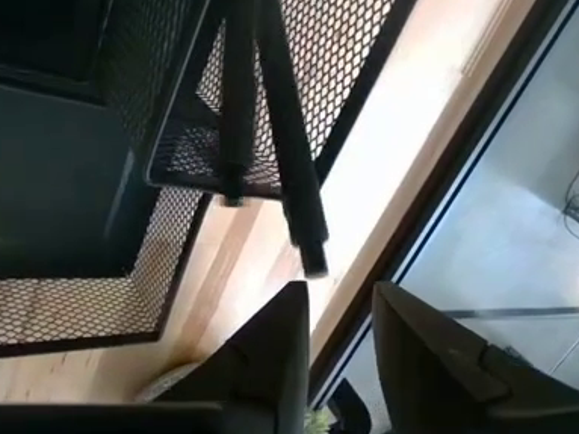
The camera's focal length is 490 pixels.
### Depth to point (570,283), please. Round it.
I'd estimate 319 centimeters.

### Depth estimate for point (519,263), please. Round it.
The depth is 269 centimeters.

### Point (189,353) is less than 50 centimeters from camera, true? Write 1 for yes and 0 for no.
1

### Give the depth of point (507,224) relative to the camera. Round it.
It's roughly 237 centimeters from the lens.

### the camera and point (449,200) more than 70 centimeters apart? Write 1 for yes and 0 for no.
0

